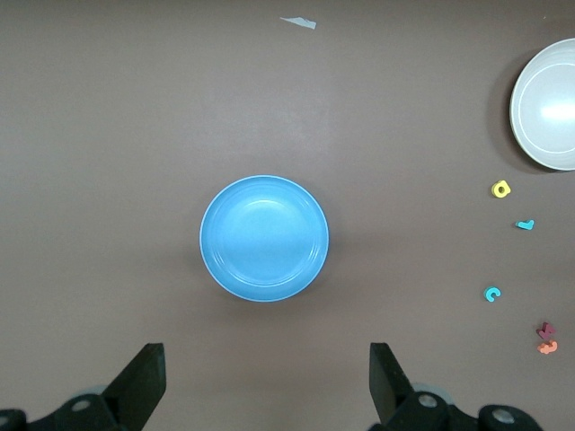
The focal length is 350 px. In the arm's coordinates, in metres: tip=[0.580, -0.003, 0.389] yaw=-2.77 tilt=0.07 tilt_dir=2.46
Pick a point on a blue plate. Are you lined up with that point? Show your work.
Blue plate: pixel (264, 235)
Going straight down, the gripper lands at: (275, 222)
Offset right in the picture ~ -0.018 m
Offset up in the picture ~ -0.021 m
Picture right, in the arm's axes = (cos(yaw), sin(yaw)) = (cos(-2.77), sin(-2.77)) = (-0.932, -0.363)
Picture up, in the arm's axes = (-sin(yaw), cos(yaw)) = (0.363, -0.932)
Move = offset right * picture right + offset up * picture up = -0.018 * (-0.932, -0.363) + (-0.021) * (0.363, -0.932) = (0.009, 0.026) m
Goal = tip + move = (0.580, -0.003) + (0.009, 0.026) = (0.589, 0.023) m
Distance to move = sqrt(0.009**2 + 0.026**2) = 0.028 m
Lined up (within 0.02 m)? 0.028 >= 0.02, so no
